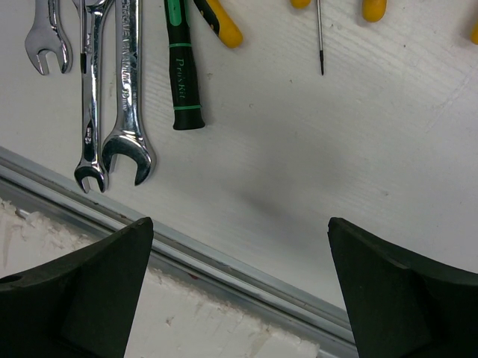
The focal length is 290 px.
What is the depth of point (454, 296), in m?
0.061
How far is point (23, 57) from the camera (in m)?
0.193
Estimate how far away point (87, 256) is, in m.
0.095
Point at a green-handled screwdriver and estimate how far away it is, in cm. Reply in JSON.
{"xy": [183, 74], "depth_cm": 16.9}
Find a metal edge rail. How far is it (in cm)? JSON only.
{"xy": [316, 320], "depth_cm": 23.8}
